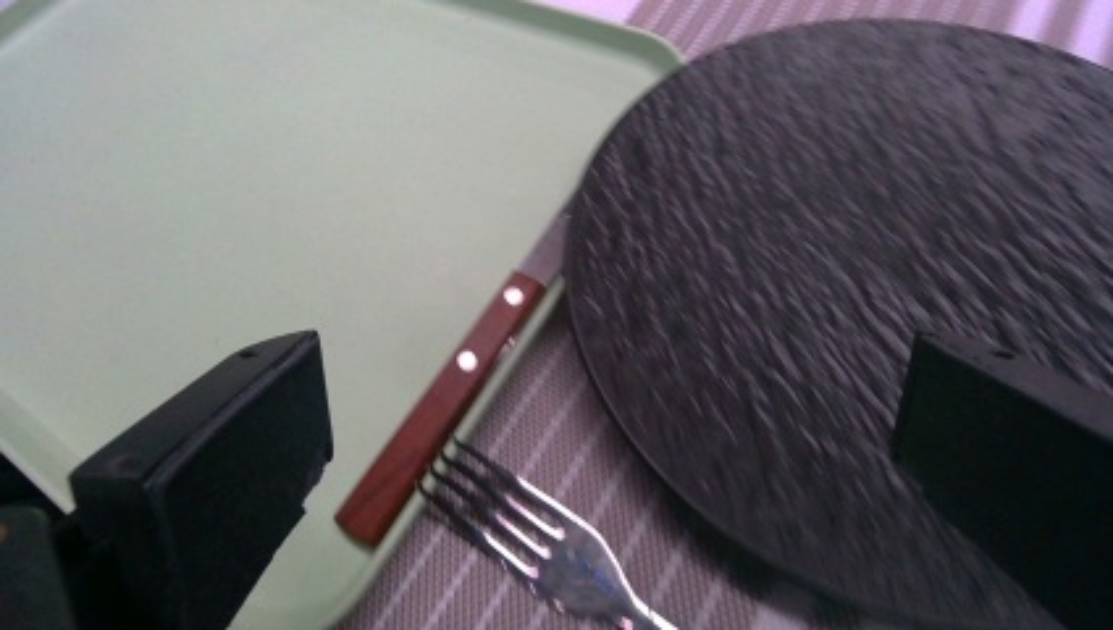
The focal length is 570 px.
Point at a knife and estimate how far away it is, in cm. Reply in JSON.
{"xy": [374, 505], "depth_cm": 17.6}
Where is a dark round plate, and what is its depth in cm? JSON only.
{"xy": [843, 195], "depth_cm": 19.3}
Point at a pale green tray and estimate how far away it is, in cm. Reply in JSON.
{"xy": [292, 164], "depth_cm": 25.1}
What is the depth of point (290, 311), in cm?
21.6
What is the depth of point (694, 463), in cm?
15.2
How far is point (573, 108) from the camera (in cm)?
24.6
